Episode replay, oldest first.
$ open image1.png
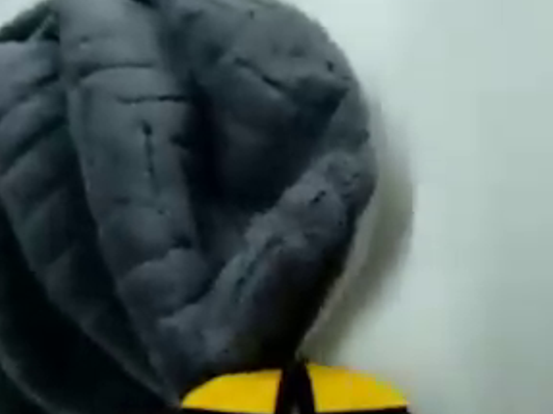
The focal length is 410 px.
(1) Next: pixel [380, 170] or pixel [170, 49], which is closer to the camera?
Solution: pixel [170, 49]
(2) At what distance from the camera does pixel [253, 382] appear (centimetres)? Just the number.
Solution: 9.9
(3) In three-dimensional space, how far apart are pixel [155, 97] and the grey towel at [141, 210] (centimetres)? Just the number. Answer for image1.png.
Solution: 3.4
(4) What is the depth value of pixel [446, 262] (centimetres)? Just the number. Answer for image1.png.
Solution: 14.2
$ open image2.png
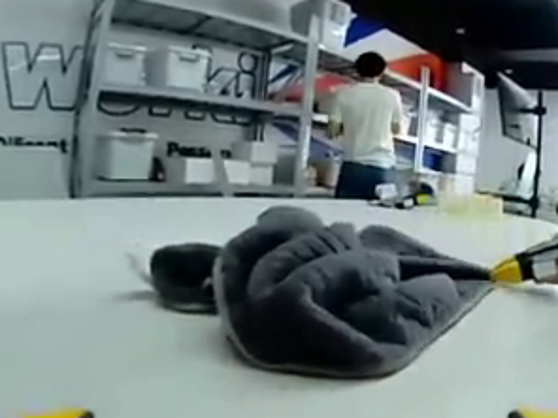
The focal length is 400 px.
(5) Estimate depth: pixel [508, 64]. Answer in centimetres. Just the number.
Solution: 506.1
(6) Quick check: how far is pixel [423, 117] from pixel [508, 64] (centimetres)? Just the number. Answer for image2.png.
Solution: 264.3
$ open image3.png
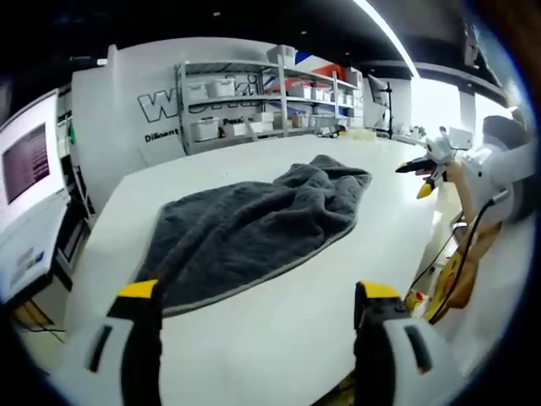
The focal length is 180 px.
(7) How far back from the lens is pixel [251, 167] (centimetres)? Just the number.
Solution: 66.3
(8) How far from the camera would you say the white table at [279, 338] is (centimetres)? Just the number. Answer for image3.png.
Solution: 14.1
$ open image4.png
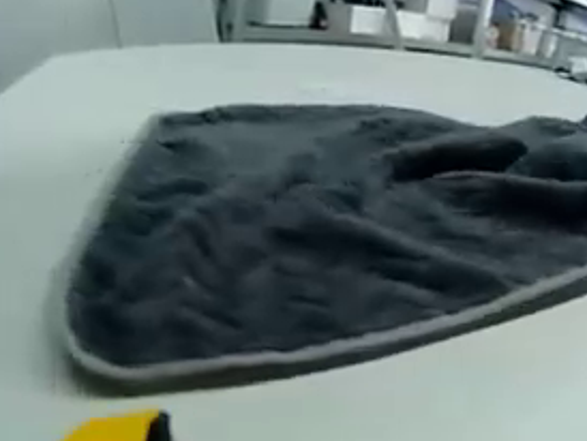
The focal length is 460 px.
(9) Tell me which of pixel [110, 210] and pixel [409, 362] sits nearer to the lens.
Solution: pixel [409, 362]
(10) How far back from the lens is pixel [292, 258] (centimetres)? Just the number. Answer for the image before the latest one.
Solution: 23.6
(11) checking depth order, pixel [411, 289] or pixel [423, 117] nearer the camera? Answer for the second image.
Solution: pixel [411, 289]
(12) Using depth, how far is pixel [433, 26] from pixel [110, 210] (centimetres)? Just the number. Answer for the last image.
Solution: 274.5
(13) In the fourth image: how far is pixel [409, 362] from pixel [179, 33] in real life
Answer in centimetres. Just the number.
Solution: 185.9
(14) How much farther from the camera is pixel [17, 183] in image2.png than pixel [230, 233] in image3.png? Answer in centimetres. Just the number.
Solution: 143.1
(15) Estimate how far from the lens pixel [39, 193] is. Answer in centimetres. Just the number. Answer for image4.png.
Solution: 29.6
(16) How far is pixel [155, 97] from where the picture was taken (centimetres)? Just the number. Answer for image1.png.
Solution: 11.4
